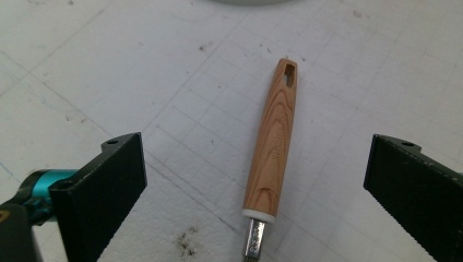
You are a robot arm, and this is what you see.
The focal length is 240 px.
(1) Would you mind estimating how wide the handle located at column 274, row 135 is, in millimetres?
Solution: 20mm
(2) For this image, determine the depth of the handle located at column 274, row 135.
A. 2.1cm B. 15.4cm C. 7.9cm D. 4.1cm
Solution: B
